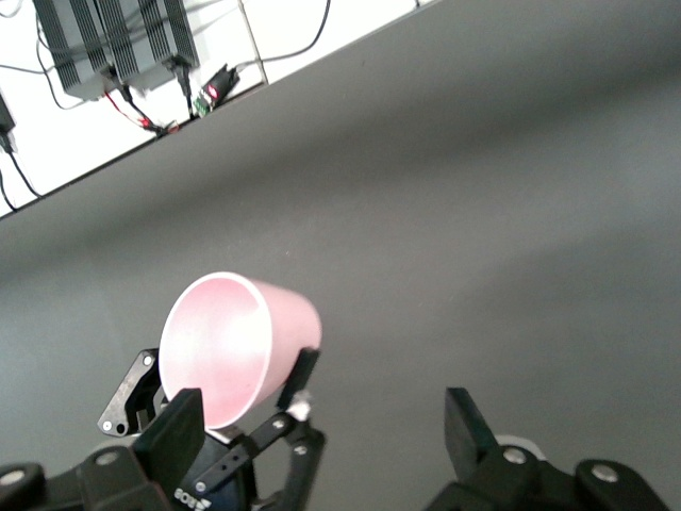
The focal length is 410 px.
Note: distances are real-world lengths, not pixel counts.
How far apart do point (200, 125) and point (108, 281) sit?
33.7 centimetres

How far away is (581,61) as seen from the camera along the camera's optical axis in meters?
0.476

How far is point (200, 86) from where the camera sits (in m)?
0.638

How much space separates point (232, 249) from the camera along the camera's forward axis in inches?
25.62

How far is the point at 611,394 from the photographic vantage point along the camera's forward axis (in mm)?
503

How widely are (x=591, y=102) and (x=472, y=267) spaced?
0.777 feet

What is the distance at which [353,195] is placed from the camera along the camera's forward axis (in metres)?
0.579

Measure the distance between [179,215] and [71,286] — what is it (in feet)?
0.951

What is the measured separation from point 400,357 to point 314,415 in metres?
0.172

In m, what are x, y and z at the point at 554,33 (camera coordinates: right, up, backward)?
(0.250, 0.264, -0.482)

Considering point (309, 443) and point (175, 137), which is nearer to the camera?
point (309, 443)

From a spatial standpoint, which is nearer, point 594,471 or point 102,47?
point 594,471

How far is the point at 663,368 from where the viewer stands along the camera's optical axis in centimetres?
48.2

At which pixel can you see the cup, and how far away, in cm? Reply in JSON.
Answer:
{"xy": [236, 347], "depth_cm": 26.6}

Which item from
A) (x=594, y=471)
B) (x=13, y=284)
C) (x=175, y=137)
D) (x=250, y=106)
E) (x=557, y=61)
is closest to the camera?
(x=594, y=471)

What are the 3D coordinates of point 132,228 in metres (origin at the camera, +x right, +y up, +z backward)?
(-0.366, 0.050, -0.710)

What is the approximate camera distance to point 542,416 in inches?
20.91

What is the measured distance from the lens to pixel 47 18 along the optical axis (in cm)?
65.3
